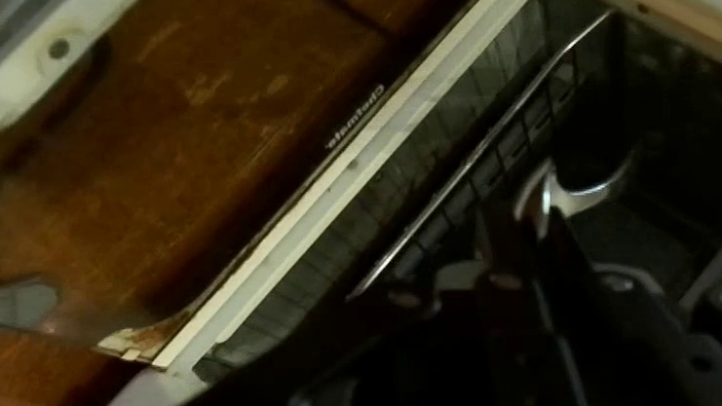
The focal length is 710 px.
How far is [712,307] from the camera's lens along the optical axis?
11.7 cm

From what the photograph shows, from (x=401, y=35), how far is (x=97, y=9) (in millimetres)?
202

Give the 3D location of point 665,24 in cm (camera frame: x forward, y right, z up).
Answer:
(32.9, 14.4, 8.4)

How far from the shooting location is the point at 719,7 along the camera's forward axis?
0.306m

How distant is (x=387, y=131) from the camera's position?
1.111ft

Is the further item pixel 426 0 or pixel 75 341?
pixel 426 0

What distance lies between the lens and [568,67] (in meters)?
0.386

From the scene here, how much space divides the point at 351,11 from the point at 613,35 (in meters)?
0.142

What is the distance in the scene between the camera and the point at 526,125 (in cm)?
41.2

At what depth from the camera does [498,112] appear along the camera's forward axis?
41.8 cm

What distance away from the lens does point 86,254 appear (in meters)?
0.291

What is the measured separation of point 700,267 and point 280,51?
350mm

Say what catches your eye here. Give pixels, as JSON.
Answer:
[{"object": "shiny metal spoon", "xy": [587, 195]}]

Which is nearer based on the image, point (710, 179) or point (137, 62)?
point (137, 62)

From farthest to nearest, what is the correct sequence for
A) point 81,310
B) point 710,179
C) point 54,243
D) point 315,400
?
point 710,179 > point 81,310 > point 54,243 > point 315,400

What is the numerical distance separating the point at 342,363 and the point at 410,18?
0.925 feet

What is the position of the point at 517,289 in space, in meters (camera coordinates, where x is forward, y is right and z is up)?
(0.125, 0.027, -0.015)

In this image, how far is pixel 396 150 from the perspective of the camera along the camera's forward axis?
13.84 inches
